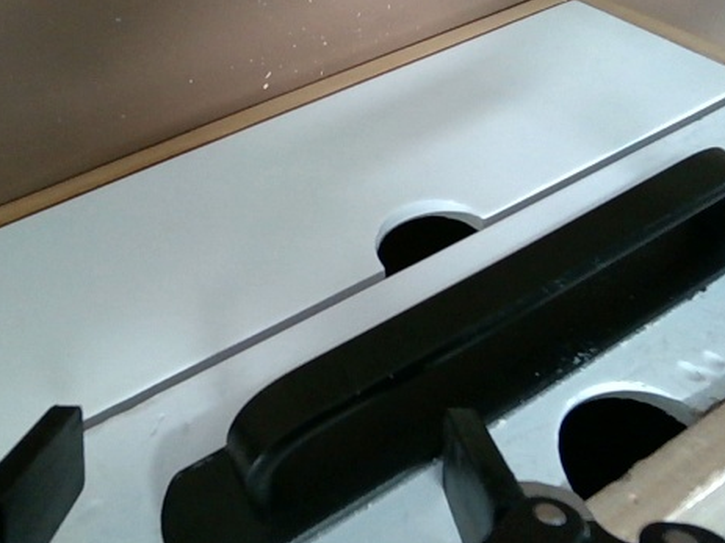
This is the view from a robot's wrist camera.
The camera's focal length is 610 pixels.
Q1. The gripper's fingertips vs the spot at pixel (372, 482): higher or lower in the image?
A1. higher

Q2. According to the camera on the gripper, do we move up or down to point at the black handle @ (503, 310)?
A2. up

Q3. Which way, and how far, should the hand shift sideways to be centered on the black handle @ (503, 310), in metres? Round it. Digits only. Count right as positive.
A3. 0.07

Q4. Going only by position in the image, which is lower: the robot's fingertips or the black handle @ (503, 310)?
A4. the robot's fingertips

